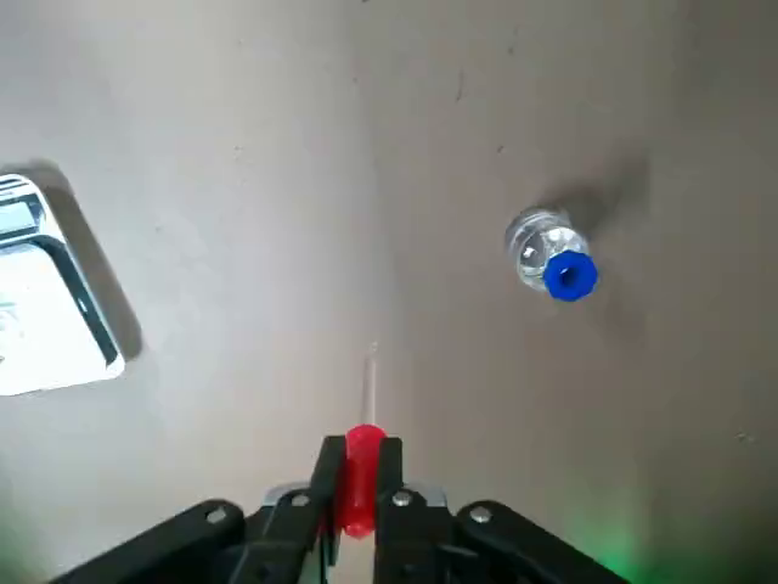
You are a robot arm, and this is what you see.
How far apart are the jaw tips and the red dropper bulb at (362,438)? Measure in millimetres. 13 millimetres in a straight line.
